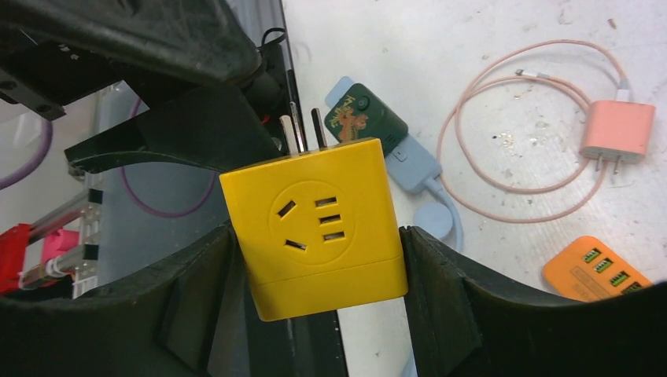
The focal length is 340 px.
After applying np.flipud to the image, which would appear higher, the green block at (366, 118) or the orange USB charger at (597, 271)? the orange USB charger
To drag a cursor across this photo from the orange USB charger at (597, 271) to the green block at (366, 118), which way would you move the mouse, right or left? left
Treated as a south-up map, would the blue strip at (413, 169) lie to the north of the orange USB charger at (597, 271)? no
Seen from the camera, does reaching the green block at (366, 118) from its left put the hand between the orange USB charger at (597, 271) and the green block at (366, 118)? no
